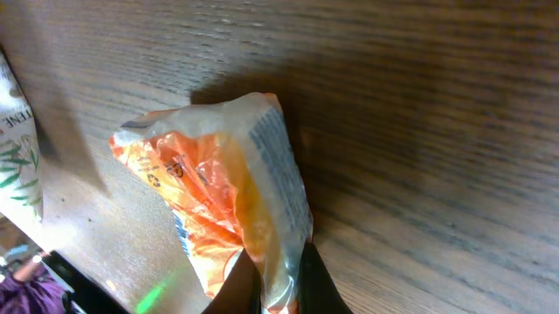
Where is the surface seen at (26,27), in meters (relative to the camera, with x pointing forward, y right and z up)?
(0.139, -0.123, 0.063)

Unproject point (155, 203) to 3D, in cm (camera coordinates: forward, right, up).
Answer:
(15.4, -6.7, -2.6)

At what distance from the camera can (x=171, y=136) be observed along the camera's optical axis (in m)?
0.077

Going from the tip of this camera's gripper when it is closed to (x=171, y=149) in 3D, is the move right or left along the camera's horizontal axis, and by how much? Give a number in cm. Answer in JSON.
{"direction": "left", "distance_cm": 2.9}

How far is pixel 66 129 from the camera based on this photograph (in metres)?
0.173

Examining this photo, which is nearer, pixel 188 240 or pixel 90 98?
pixel 188 240

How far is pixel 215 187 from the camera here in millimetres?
74

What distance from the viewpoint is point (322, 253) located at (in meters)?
0.098

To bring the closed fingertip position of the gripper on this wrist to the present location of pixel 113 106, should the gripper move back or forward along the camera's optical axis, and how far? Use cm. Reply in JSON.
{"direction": "forward", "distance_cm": 3.5}

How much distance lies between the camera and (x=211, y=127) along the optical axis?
0.071m

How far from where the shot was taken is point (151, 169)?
0.286 feet

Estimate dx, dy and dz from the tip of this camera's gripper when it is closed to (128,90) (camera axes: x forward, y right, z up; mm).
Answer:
(21, -61, 62)

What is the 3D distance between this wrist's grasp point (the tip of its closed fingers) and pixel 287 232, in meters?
0.025

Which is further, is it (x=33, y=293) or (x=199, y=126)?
(x=33, y=293)

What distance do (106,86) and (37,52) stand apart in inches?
2.29

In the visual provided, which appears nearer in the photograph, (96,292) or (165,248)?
(165,248)

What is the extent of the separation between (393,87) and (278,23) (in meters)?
0.031

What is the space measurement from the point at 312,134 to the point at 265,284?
4.2cm

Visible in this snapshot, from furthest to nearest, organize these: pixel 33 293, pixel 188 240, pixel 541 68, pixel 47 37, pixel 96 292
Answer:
pixel 33 293, pixel 96 292, pixel 47 37, pixel 188 240, pixel 541 68

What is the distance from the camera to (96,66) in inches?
4.77

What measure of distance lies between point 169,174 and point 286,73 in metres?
0.045

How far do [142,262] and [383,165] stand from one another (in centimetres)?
21.2

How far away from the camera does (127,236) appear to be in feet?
0.680

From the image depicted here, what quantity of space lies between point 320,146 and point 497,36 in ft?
0.142

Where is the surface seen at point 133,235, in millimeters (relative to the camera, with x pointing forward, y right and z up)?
(200, -102, -57)

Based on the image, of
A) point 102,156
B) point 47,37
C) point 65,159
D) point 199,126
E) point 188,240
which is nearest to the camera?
point 199,126

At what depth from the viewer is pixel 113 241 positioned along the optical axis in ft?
0.767
